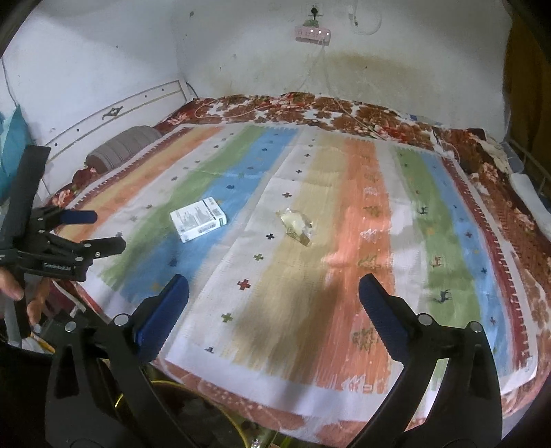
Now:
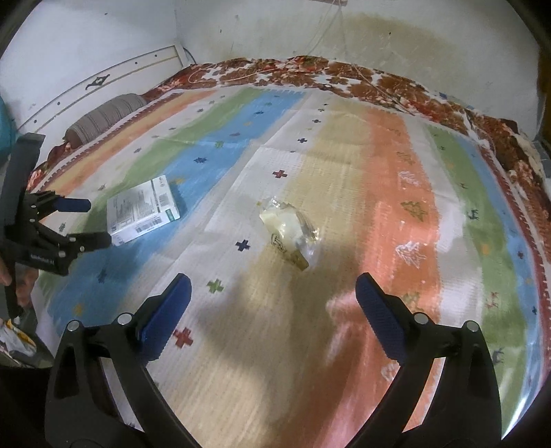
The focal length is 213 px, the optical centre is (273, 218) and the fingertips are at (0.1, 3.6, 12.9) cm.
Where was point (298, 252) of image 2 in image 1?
[303, 235]
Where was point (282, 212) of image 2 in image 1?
[293, 214]
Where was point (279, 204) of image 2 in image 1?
[291, 210]
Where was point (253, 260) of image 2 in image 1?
[277, 243]
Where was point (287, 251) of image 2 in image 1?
[297, 236]
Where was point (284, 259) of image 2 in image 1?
[296, 241]
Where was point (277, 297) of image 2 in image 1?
[294, 260]
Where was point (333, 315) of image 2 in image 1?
[325, 265]
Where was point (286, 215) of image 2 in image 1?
[296, 216]
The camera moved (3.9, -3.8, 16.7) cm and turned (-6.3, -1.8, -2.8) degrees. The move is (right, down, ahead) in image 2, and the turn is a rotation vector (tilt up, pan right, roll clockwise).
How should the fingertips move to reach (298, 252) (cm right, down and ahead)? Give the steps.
In image 1: (303, 235)
Lens distortion: small
Corrected for the turn = (303, 235) rotated by (6.3, 1.8, 2.8) degrees = (309, 213)
Parallax in y = 213 − 252 = -39 px
Pixels from centre = 213 − 218 = -5 px
Depth = (focal length × move down − pixels from centre × move ahead) ÷ parallax = (213 × (-3.8) − (-5) × 16.7) ÷ (-39) = (-809.4 − (-83.5)) ÷ (-39) = -725.9 ÷ (-39) = 18.6 cm
Right of the camera = (x − centre x) × depth ÷ focal length = (298 − 273) × 18.6 ÷ 213 = 2.2 cm
Down from the camera = (y − centre y) × depth ÷ focal length = (252 − 218) × 18.6 ÷ 213 = 3.0 cm
Offset = (right, down, depth) − fingertips = (2.2, 3.0, 18.6) − (0.1, 3.6, 12.9) = (2.1, -0.6, 5.7) cm
Would closing now pinch that exact spot? no
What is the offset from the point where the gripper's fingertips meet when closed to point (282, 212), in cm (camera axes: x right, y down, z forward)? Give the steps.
In image 1: (293, 214)
Lens distortion: small
Corrected for the turn = (293, 214) rotated by (6.3, 1.8, 2.8) degrees = (301, 192)
Parallax in y = 192 − 212 = -20 px
Pixels from centre = 192 − 218 = -26 px
Depth = (focal length × move down − pixels from centre × move ahead) ÷ parallax = (213 × (-3.8) − (-26) × 16.7) ÷ (-20) = (-809.4 − (-434.2)) ÷ (-20) = -375.2 ÷ (-20) = 18.8 cm
Right of the camera = (x − centre x) × depth ÷ focal length = (282 − 273) × 18.8 ÷ 213 = 0.8 cm
Down from the camera = (y − centre y) × depth ÷ focal length = (212 − 218) × 18.8 ÷ 213 = -0.5 cm
Offset = (right, down, depth) − fingertips = (0.8, -0.5, 18.8) − (0.1, 3.6, 12.9) = (0.7, -4.1, 5.9) cm
Would closing now pinch that exact spot? no
